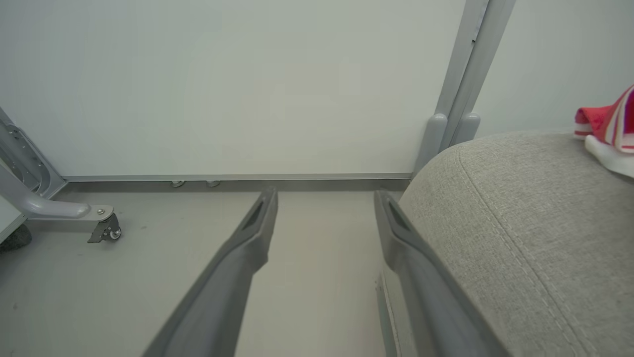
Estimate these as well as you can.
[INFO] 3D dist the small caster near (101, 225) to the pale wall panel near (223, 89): 39 centimetres
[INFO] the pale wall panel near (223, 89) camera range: 44 centimetres
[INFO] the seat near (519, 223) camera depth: 16 centimetres
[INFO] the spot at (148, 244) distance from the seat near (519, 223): 62 centimetres
